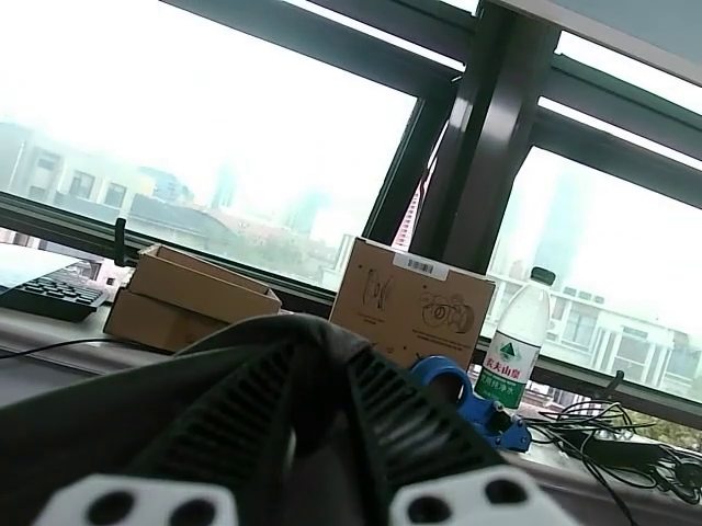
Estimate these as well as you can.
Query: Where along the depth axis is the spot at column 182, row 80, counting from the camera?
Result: 84.5 cm
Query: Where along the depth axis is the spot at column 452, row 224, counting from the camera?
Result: 68.2 cm
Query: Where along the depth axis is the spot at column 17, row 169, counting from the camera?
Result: 83.7 cm
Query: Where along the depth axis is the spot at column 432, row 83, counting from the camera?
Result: 80.2 cm
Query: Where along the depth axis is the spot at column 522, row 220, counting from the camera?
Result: 86.8 cm
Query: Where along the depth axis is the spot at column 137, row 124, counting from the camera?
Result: 84.8 cm
